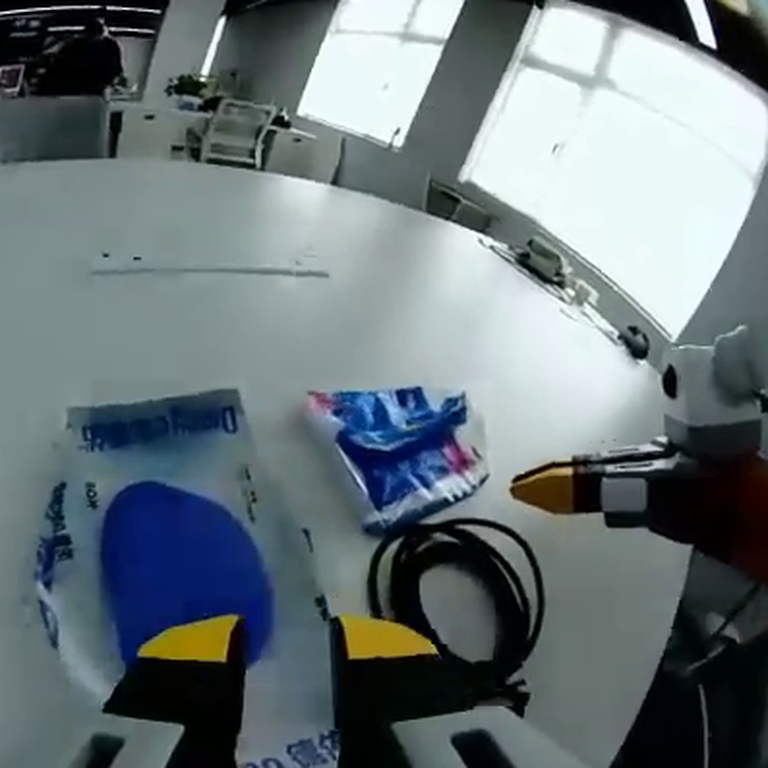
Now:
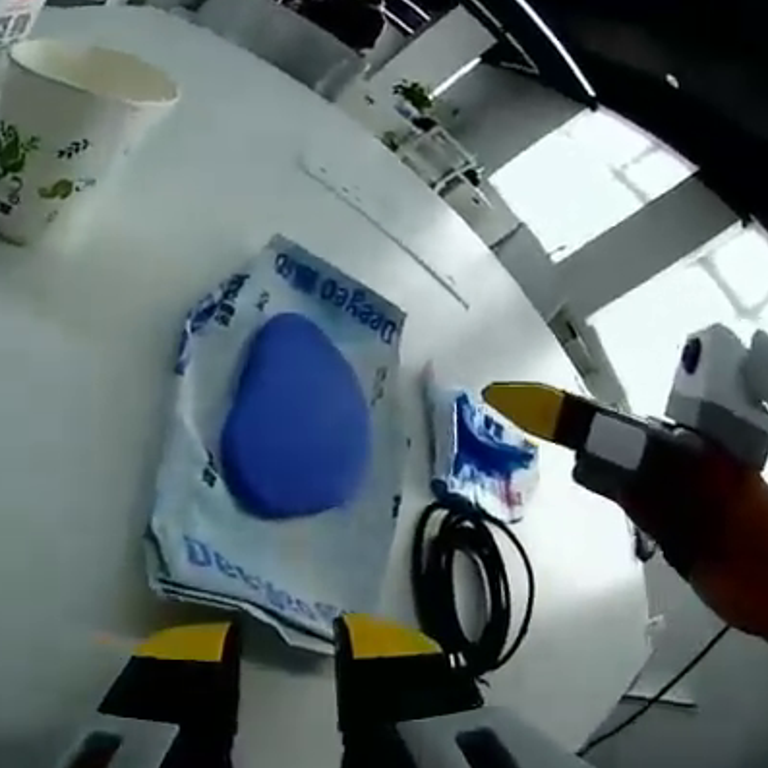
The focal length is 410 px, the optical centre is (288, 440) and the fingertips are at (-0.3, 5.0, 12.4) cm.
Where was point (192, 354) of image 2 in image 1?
[58, 616]
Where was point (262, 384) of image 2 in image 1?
[129, 584]
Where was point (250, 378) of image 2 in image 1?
[117, 586]
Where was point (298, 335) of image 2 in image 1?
[141, 504]
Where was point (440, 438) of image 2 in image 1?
[345, 484]
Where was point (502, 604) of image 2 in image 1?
[517, 604]
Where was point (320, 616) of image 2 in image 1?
[292, 763]
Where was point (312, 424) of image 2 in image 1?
[197, 586]
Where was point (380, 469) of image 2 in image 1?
[285, 591]
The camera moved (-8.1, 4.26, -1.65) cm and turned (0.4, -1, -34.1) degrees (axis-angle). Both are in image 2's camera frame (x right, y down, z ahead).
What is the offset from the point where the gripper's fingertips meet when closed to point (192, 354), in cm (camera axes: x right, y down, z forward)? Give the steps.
Same point in image 1: (58, 616)
Lens distortion: too large to triangulate
Estimated depth: about 16.2 cm
Right of the camera = (x - centre x) * depth / focal length = (192 - 288) * 16.2 / 410 = -3.8 cm
Down from the camera = (y - centre y) * depth / focal length = (354 - 440) * 16.2 / 410 = -3.4 cm
From the fingertips = (right, down, depth) - fingertips = (-3.8, -3.4, 16.2) - (-0.3, 5.0, 12.4) = (-3.5, -8.4, 3.8) cm
If I closed now, would that point be between the fingertips? no
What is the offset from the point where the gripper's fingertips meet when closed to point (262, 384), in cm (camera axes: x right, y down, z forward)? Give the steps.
Same point in image 1: (129, 584)
Lens distortion: too large to triangulate
Estimated depth: about 17.5 cm
Right of the camera = (x - centre x) * depth / focal length = (262 - 288) * 17.5 / 410 = -1.1 cm
Down from the camera = (y - centre y) * depth / focal length = (384 - 440) * 17.5 / 410 = -2.4 cm
From the fingertips = (right, down, depth) - fingertips = (-1.1, -2.4, 17.5) - (-0.3, 5.0, 12.4) = (-0.8, -7.4, 5.1) cm
If I closed now, would that point be between the fingertips? no
